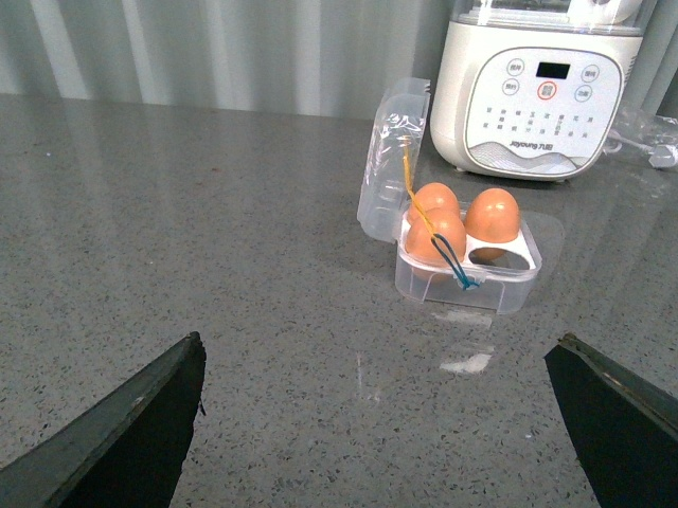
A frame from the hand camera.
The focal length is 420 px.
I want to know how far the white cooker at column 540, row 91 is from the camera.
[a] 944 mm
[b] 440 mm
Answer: [b]
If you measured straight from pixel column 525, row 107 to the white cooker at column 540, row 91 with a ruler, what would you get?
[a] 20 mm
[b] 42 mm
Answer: [a]
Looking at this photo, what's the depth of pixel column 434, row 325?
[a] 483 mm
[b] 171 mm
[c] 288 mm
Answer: [c]
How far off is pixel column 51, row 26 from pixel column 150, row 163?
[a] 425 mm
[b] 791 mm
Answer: [a]
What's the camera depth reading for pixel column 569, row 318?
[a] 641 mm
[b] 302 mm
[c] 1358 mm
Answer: [b]
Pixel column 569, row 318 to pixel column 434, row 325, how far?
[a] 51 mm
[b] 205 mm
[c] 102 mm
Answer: [c]
